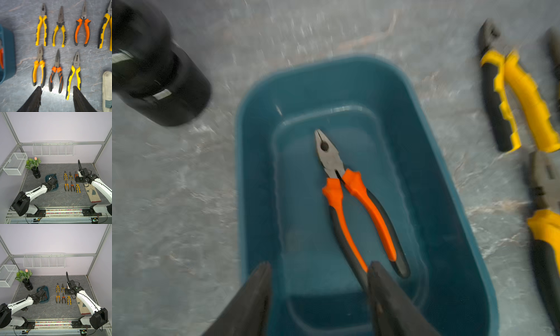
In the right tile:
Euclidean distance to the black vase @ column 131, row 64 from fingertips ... 242 millimeters
